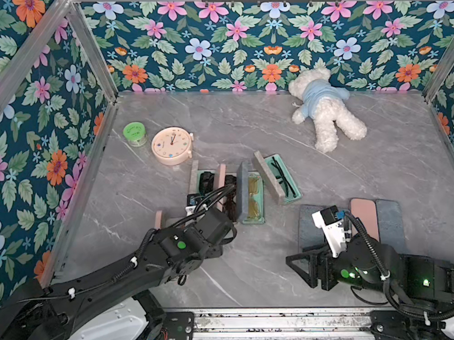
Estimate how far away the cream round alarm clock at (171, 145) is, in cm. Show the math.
Edge pixels: (150, 145), (192, 145)
Actual size ≈ 13.1 cm
Size in pixels = 192 - 150 = 42 px
Focal length ≈ 330 px
Depth = focal length · actual size / size in pixels = 330 · 13.1 / 42 = 102.9 cm
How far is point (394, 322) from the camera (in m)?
0.755
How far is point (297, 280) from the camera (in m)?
0.822
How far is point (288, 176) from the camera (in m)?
0.991
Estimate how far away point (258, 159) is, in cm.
94.9
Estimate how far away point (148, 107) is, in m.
1.186
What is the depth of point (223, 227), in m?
0.664
